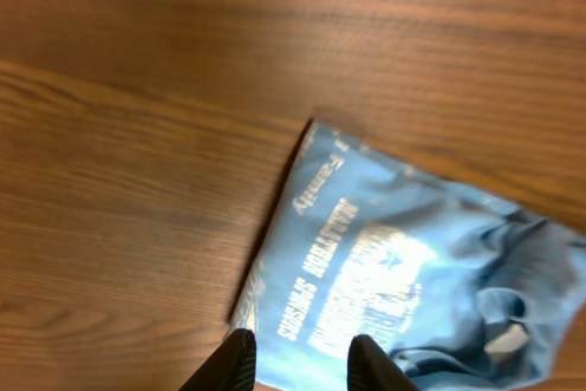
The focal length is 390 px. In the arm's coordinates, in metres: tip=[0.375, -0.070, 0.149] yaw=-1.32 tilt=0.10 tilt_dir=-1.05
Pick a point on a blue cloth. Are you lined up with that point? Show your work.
Blue cloth: pixel (404, 259)
Spot straight below the gripper: (279, 163)
Error right in the image ≈ 0.071 m
Error up in the image ≈ -0.046 m
Image right, in the arm's axes = (cos(yaw), sin(yaw)) = (cos(-1.32), sin(-1.32)) = (0.248, -0.969)
Image up, in the arm's axes = (-sin(yaw), cos(yaw)) = (0.969, 0.248)
Move = error right × image right + error up × image up = 0.071 × (0.248, -0.969) + (-0.046) × (0.969, 0.248) = (-0.027, -0.080) m
Goal = tip + move = (0.375, -0.070) + (-0.027, -0.080) = (0.348, -0.150) m
Distance to move = √((-0.027)² + (-0.080)²) = 0.084 m
Lined up (within 0.02 m)? 0.084 ≥ 0.02, so no
